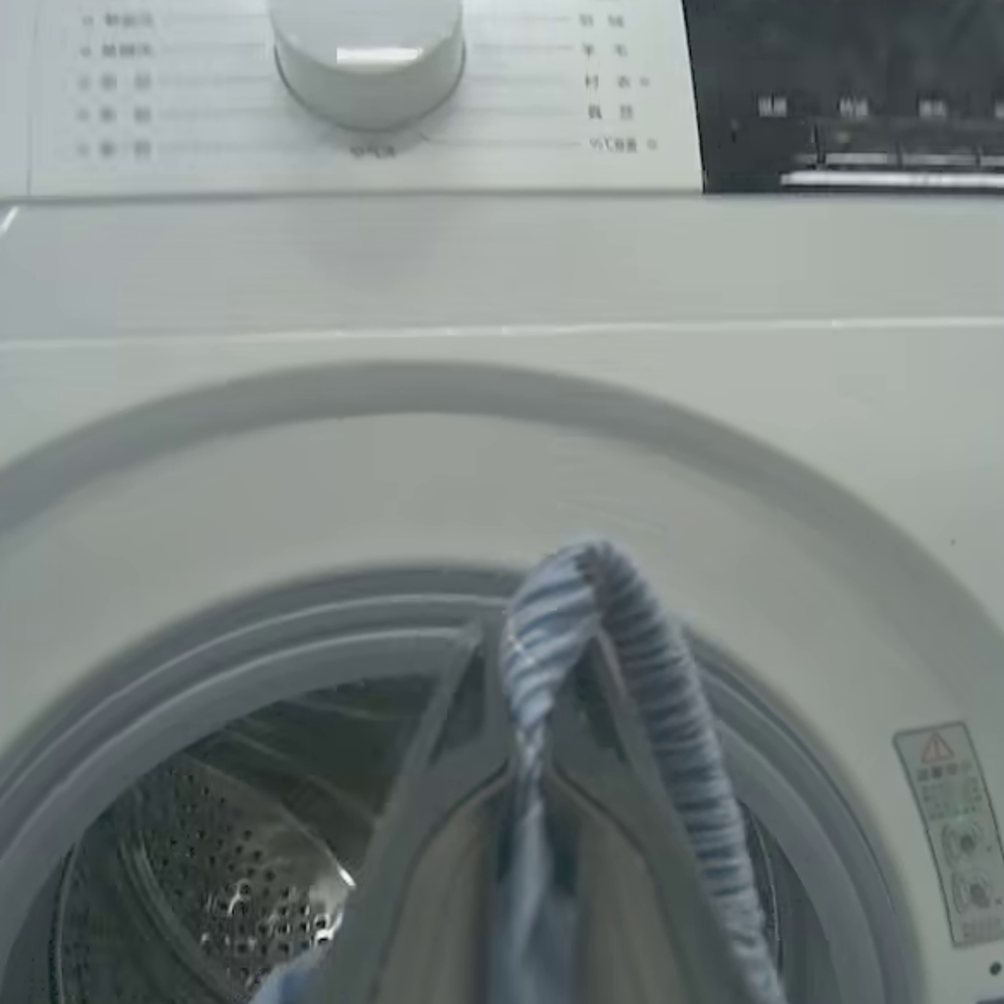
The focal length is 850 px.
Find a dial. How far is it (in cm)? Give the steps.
Location: (361, 4)
Edges: (277, 40), (463, 40)
Size in pixels = 463 - 277 = 186 px
True size: about 4.9 cm
Distance = focal length * true size / size in pixels = 850 * 4.9 / 186 = 22.4 cm
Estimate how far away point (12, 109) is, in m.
0.227
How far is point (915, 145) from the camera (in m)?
0.253
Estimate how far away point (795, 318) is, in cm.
24.9
